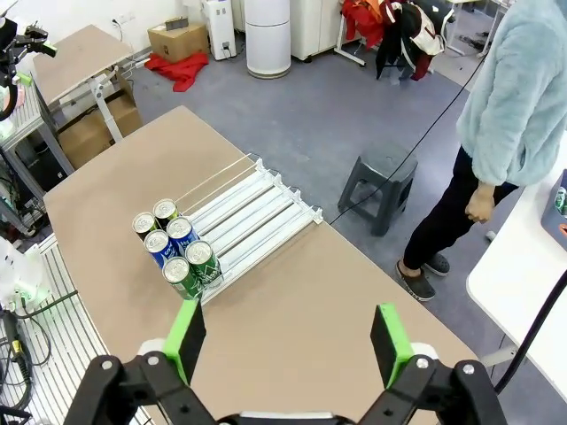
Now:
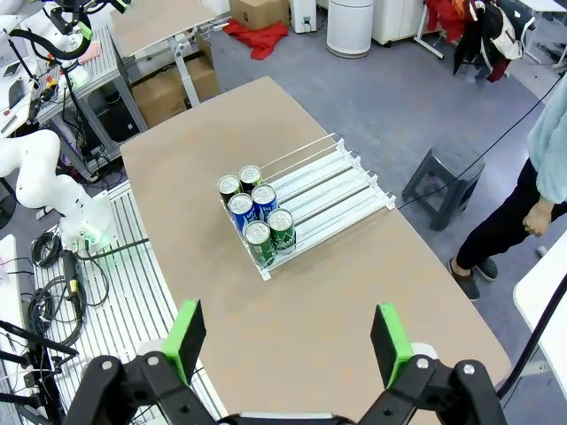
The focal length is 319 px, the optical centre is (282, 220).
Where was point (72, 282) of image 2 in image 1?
[14, 342]
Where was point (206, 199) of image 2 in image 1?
[130, 240]
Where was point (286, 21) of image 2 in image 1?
[206, 50]
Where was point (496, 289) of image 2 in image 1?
[451, 282]
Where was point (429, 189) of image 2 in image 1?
[363, 196]
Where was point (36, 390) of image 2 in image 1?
out of view
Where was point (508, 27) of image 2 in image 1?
[427, 24]
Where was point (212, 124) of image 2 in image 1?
[129, 162]
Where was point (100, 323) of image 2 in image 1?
[48, 382]
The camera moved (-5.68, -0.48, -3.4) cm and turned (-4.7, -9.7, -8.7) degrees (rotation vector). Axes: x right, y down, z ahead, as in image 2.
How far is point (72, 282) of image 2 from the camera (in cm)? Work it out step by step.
Match in image 1: (14, 342)
Lens distortion: too large to triangulate
Estimated depth ≈ 85.8 cm
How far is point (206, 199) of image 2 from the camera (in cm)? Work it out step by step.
Match in image 1: (130, 240)
Lens distortion: too large to triangulate
Estimated depth ≈ 85.0 cm
